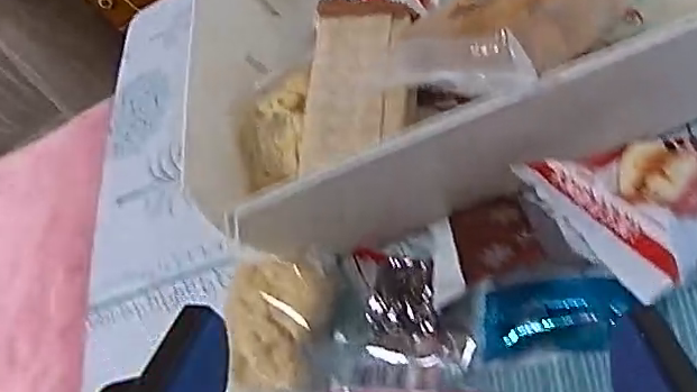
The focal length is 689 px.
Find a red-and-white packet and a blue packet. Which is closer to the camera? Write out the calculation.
Red-and-white packet: at (654, 205), depth: about 24.8 cm
Blue packet: at (547, 311), depth: about 30.5 cm
Depths: 24.8 < 30.5
Closer: red-and-white packet
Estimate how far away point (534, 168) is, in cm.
30.1
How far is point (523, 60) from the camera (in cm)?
30.0
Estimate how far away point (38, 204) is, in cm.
76.8
